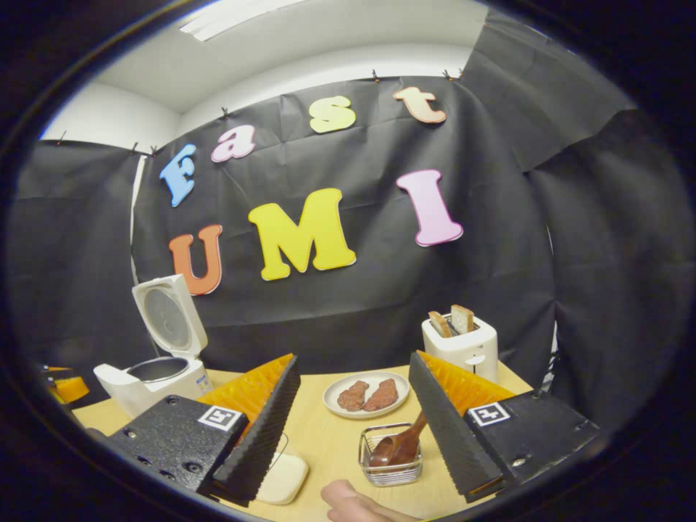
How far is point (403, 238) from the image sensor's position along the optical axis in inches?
27.74

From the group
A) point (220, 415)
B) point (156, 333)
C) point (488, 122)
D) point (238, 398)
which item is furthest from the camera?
point (488, 122)

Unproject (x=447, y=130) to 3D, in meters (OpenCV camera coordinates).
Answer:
(0.382, -0.568, 0.702)

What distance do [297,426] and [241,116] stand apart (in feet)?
3.987

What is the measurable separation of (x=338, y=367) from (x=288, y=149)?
91.0 centimetres

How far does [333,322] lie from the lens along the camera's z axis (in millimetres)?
713

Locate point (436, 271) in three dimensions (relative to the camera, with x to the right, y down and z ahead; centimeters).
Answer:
(27.3, 3.6, 68.4)

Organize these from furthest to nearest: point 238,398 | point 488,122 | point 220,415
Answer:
point 488,122
point 238,398
point 220,415

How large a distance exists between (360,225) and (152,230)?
2.655ft

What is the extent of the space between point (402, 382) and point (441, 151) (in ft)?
2.720

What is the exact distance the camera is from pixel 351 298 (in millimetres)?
714

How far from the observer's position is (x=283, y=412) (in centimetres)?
9.2

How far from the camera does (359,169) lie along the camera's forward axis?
0.747m

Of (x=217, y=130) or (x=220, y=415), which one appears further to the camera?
(x=217, y=130)

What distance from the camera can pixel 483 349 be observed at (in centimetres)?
31.6

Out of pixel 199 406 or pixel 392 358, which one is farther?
pixel 392 358

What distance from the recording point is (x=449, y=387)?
9.2cm

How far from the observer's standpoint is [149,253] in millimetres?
659

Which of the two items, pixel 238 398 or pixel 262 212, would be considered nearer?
pixel 238 398

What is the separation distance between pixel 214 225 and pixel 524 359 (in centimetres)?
130.9

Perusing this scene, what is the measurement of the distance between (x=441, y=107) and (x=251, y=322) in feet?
3.979

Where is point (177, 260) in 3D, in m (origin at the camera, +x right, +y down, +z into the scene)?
(-0.633, -0.005, 0.700)

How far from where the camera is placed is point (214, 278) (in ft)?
2.366
